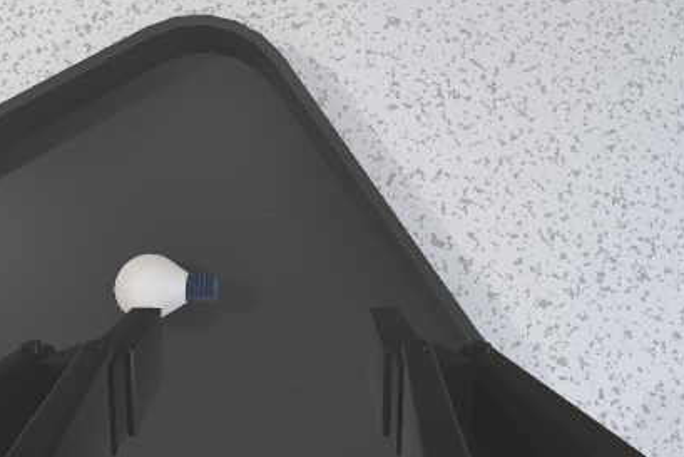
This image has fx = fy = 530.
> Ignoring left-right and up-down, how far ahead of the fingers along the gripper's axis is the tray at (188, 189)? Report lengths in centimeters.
13.2 cm.
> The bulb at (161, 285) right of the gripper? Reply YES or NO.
NO.
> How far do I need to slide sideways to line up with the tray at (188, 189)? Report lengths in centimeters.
Left: 5.0 cm.
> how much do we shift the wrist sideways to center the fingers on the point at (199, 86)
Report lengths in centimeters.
Left: 4.7 cm.
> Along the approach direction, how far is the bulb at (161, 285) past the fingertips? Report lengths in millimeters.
85 mm.
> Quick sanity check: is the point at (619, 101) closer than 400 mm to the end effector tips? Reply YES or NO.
YES.
